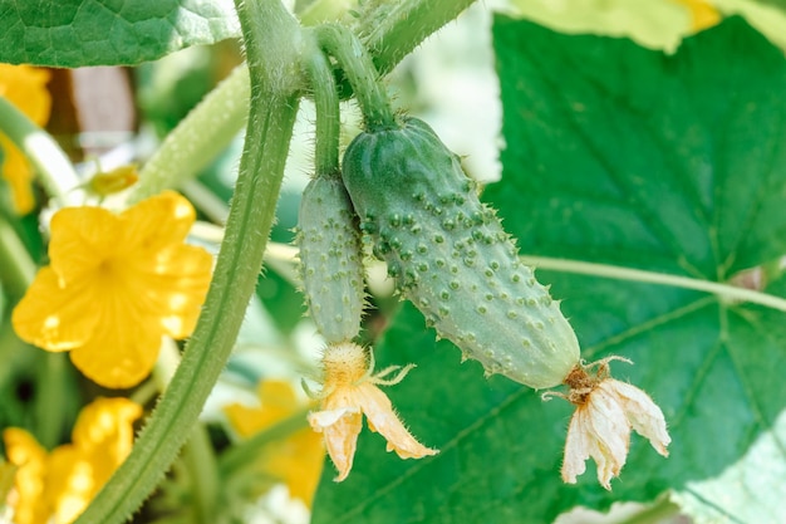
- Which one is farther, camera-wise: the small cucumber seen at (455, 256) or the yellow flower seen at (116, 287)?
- The yellow flower
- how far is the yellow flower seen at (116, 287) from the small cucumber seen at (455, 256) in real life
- Roughly 121 millimeters
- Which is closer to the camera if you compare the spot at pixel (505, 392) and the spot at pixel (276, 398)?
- The spot at pixel (505, 392)
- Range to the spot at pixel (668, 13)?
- Roughly 519 millimeters
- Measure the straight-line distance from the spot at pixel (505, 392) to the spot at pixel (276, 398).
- Roughly 126 millimeters
